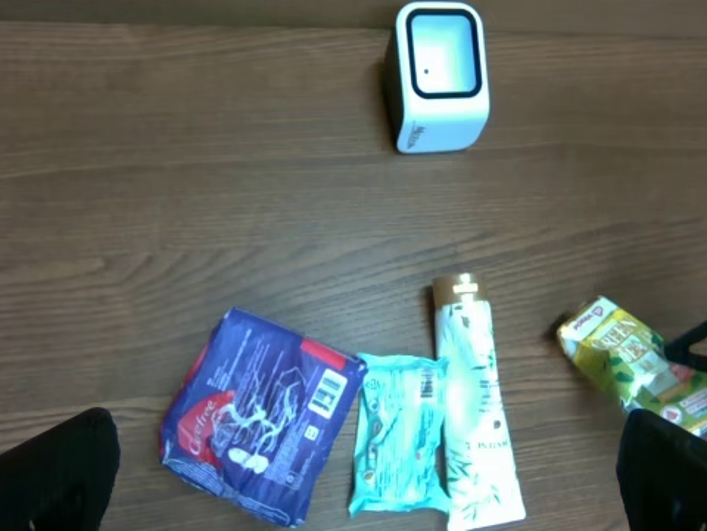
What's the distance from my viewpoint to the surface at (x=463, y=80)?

I'd say 458 mm.

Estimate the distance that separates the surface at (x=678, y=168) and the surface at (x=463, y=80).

About 306 mm apart.

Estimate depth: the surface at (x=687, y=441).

Its depth is about 74 mm.

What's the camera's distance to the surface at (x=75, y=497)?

About 83 mm from the camera.

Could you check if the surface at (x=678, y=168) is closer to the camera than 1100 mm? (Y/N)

Y

